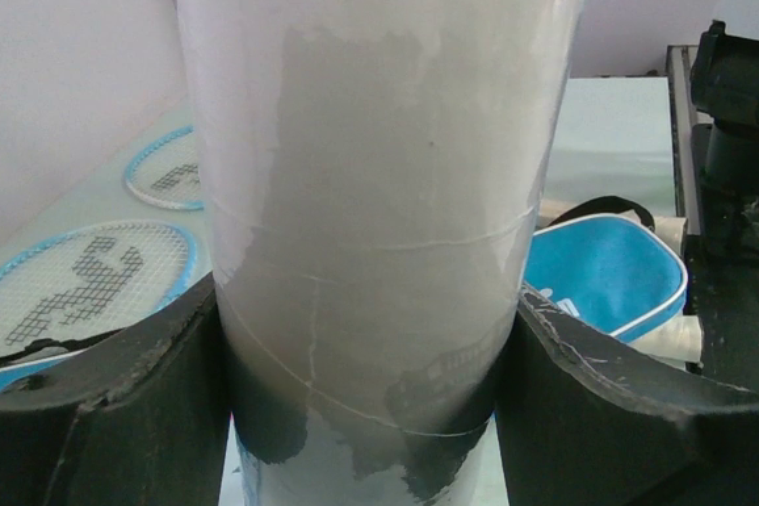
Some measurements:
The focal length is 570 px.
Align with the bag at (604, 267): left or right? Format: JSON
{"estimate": "right"}
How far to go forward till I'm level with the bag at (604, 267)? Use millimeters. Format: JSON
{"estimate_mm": 136}
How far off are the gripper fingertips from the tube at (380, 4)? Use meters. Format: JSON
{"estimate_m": 0.093}
